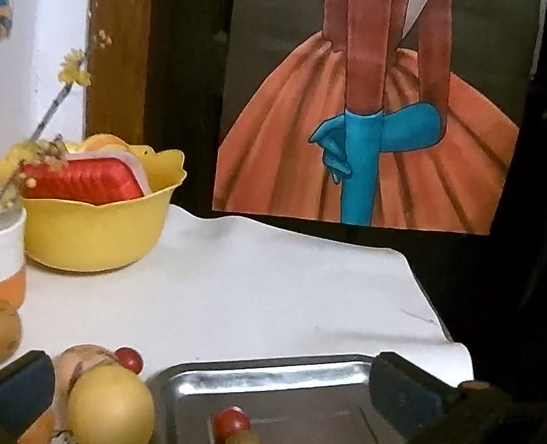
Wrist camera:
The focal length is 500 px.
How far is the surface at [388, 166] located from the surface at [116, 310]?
24.5 inches

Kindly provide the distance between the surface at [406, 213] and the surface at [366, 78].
10.9 inches

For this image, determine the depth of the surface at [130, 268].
20.1 inches

